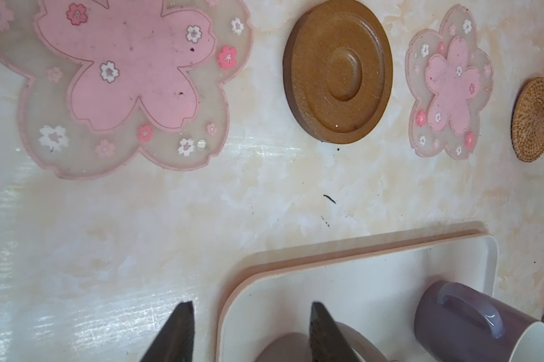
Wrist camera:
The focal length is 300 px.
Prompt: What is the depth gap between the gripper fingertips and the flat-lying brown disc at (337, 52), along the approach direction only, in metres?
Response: 0.189 metres

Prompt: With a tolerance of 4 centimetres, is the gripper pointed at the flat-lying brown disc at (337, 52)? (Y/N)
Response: N

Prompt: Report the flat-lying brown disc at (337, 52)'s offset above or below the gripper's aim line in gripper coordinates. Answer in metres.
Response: up: 0.039 metres

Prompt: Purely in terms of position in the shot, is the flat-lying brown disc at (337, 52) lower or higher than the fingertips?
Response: higher

